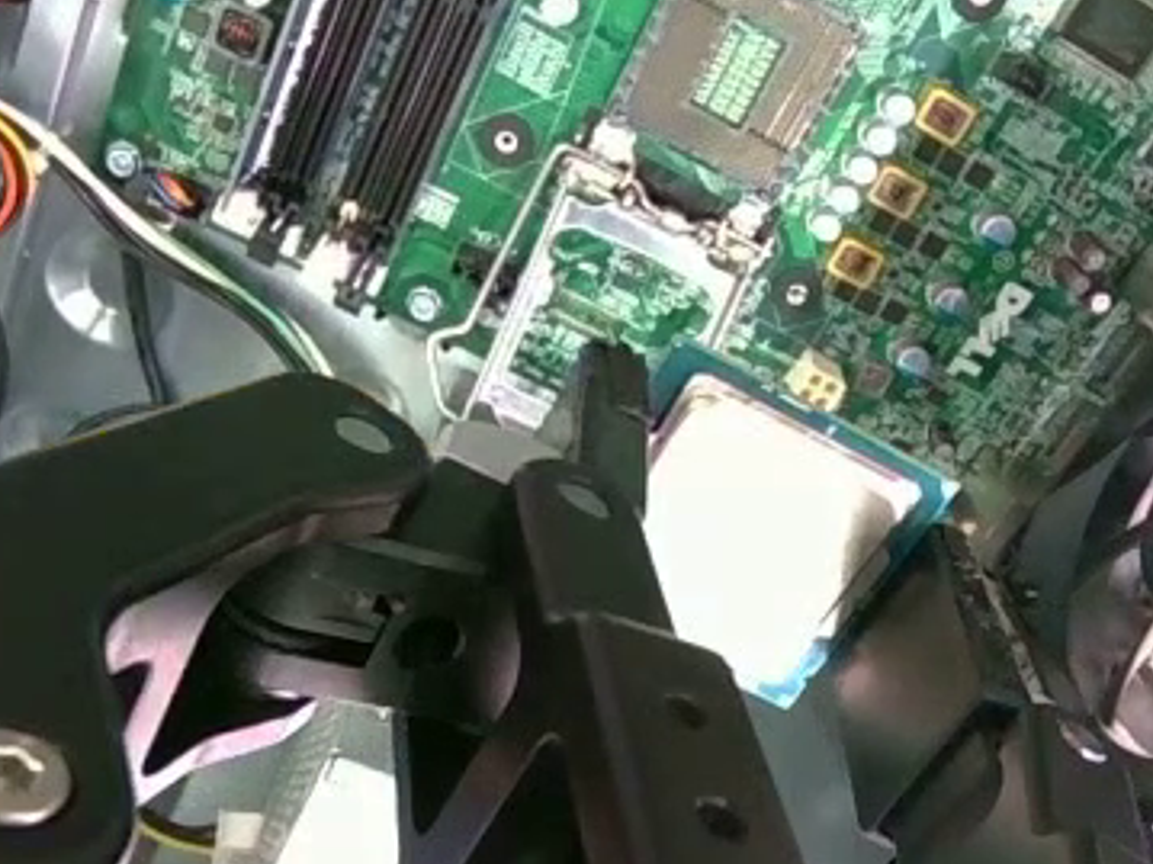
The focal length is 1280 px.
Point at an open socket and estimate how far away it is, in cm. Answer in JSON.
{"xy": [749, 59], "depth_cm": 27.1}
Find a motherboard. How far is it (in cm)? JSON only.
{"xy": [1093, 175], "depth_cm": 28.6}
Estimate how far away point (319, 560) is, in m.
0.101
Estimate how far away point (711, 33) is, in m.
0.268
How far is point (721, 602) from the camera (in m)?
0.153
